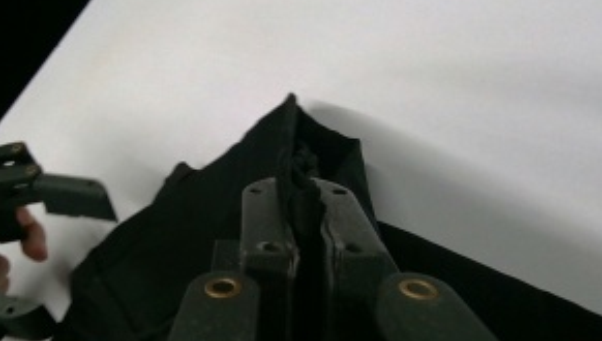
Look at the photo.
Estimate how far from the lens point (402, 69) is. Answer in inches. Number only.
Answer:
8.2
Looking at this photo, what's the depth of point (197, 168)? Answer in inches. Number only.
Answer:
9.9
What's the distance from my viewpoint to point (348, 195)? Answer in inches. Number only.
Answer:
4.1
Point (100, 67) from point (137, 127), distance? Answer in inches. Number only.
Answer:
5.5
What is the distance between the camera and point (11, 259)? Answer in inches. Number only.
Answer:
12.7
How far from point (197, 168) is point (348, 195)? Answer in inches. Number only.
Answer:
6.4
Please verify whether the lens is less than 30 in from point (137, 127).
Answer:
Yes.
